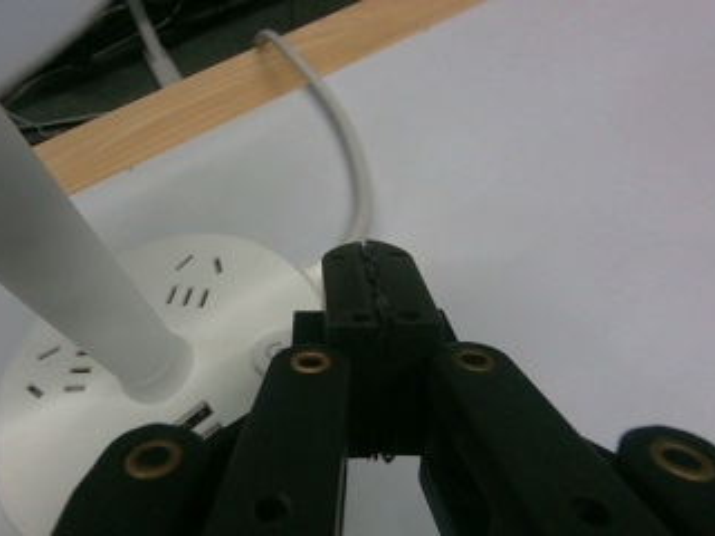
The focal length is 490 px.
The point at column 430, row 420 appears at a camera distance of 80 mm.
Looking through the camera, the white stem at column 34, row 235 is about 92 mm away.
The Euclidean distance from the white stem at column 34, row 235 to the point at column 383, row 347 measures 72 mm.
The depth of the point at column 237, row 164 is 249 mm.
